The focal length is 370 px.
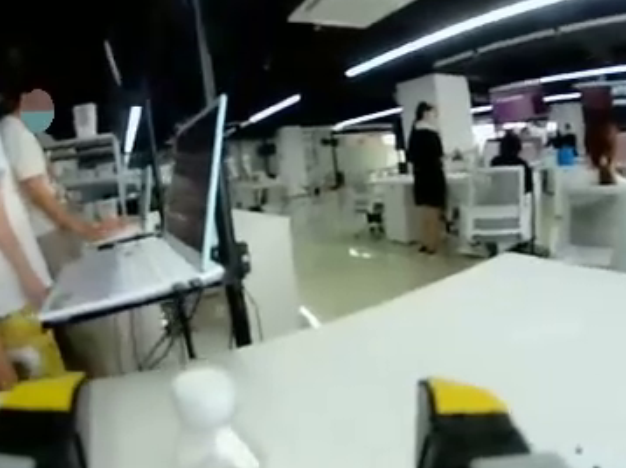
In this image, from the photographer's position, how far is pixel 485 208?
8.362 feet

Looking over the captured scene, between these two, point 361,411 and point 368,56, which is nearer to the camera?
point 361,411

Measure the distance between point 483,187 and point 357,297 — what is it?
128.6cm

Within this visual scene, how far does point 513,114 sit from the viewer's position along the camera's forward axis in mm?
2877

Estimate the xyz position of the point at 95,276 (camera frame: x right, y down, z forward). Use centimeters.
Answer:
(-35.5, 7.4, 52.4)

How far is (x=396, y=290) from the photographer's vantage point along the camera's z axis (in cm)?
285.7

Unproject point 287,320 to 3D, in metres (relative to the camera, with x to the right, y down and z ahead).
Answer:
(-0.140, 0.510, 2.115)

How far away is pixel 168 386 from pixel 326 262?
11.240 feet

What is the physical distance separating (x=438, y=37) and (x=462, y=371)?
448.9 centimetres

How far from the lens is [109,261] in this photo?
2.038 ft

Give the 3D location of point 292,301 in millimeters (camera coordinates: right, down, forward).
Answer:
(-112, 394, 2122)

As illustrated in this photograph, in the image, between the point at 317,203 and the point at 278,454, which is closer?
the point at 278,454

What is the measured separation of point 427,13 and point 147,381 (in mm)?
4231

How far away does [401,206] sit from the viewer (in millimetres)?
4143

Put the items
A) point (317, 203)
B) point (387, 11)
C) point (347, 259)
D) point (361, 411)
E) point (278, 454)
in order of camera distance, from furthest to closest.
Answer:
point (317, 203), point (347, 259), point (387, 11), point (361, 411), point (278, 454)

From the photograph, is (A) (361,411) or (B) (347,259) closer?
(A) (361,411)

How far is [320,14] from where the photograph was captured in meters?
2.921

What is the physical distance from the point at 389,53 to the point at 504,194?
296.1 centimetres

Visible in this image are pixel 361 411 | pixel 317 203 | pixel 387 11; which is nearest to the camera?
pixel 361 411

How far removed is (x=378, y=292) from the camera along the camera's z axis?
9.463 feet

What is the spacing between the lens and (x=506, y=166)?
7.902ft

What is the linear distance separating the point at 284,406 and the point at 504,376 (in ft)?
0.944

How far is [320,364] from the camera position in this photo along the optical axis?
51.0 cm
